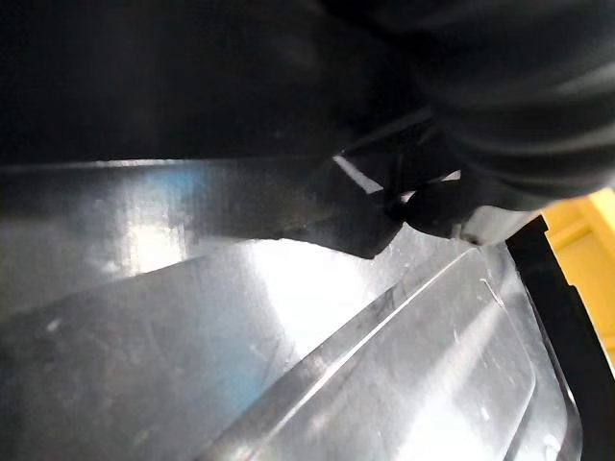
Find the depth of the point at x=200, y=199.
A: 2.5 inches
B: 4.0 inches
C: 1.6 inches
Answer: A: 2.5 inches
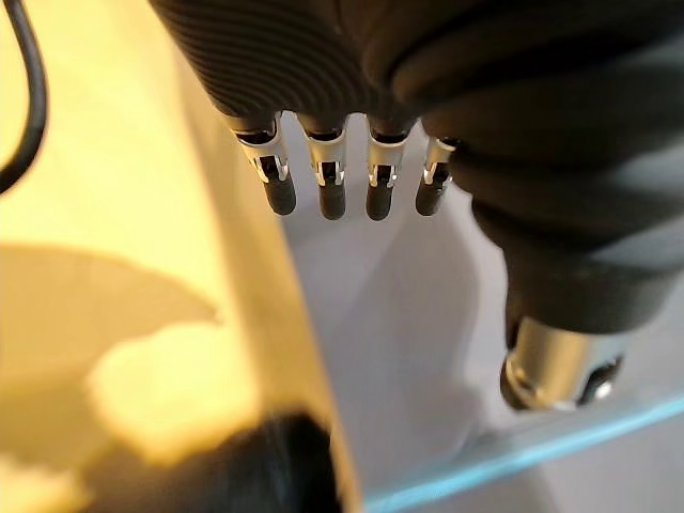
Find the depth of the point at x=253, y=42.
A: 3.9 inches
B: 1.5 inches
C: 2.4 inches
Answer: C: 2.4 inches
